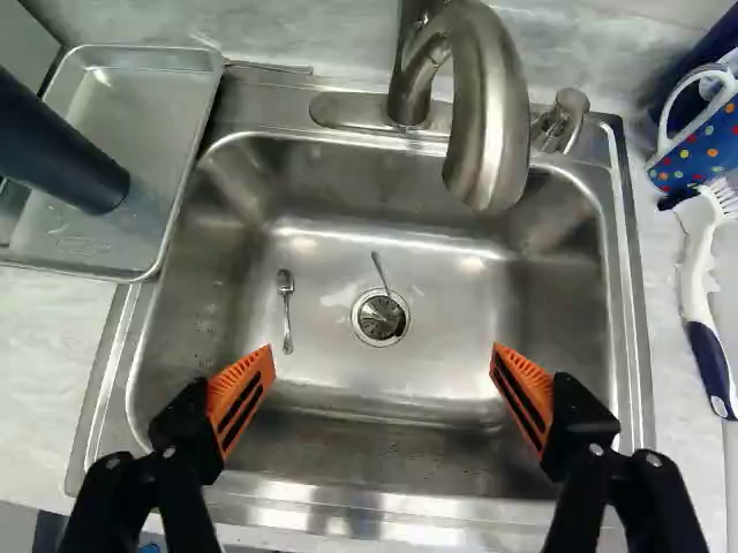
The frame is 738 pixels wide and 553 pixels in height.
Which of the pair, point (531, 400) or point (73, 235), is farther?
point (73, 235)

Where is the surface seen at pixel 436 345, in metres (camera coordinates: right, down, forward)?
(0.108, 0.111, 0.520)

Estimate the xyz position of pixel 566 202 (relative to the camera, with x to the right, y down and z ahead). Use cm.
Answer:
(26.4, -11.9, 38.7)

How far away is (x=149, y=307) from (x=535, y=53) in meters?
0.57

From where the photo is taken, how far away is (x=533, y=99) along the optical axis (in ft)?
1.28

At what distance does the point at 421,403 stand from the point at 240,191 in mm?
472

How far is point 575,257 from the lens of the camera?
0.39 metres

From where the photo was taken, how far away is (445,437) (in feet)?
1.41

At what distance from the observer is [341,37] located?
35.6 centimetres

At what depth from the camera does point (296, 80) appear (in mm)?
383

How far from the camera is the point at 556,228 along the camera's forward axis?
1.375ft

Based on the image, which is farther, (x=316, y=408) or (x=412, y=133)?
(x=316, y=408)

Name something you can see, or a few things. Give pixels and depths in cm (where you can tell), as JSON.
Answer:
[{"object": "brush", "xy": [700, 278]}, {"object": "shallow metal tray", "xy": [121, 110], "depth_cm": 36.6}, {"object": "drain", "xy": [381, 319], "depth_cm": 53.2}, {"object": "dotted mug", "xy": [702, 141]}, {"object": "spoon", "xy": [286, 315], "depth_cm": 51.9}, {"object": "faucet", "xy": [484, 128], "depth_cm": 14.9}]

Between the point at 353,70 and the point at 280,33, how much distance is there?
102 millimetres

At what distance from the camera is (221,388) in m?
0.13

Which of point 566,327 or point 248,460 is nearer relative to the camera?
point 248,460

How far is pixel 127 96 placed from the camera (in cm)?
37.1

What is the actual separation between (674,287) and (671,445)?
186mm
